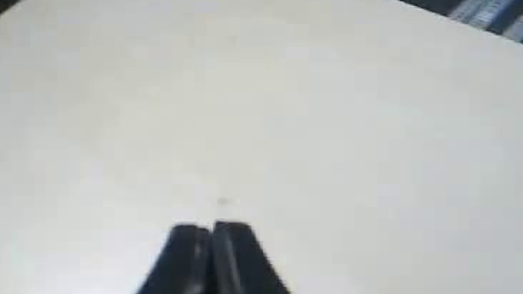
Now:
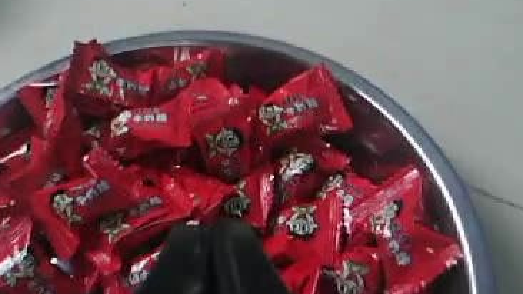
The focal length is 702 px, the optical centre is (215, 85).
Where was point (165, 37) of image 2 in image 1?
out of view
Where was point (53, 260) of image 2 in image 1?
out of view
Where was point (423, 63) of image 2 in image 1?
out of view
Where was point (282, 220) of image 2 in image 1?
out of view
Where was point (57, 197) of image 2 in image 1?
out of view
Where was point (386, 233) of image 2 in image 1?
out of view
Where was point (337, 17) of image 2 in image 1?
out of view
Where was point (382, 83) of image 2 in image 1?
out of view
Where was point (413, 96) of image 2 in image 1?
out of view
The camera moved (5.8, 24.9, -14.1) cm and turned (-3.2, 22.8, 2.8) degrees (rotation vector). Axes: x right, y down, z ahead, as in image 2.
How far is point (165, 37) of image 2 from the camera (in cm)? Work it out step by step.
In image 1: out of view, so can't triangulate
Depth by eye ≈ 32.8 cm
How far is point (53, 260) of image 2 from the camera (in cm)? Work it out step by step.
In image 1: out of view, so can't triangulate
Depth by eye ≈ 27.8 cm
